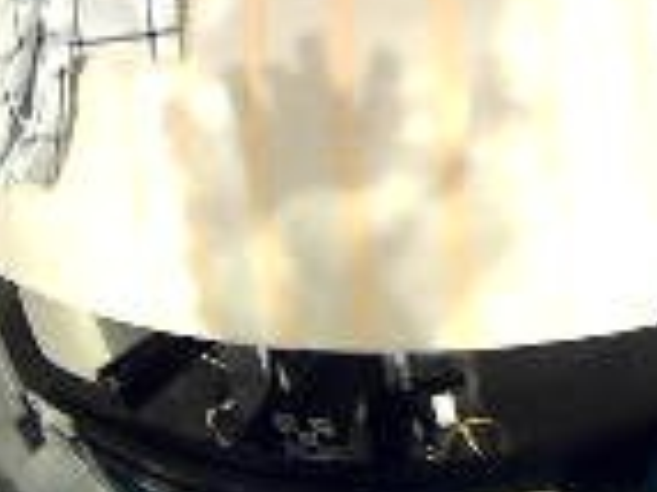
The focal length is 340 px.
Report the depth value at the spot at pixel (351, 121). 0.213 m
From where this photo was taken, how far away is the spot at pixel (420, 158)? 0.203 m
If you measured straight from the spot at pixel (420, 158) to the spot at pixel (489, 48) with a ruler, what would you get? 0.082 m
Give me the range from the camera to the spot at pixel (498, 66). 0.171 m
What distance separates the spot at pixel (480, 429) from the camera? 0.559 m
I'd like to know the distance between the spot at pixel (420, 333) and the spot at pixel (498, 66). 0.183 m
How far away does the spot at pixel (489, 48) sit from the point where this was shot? 0.170 m
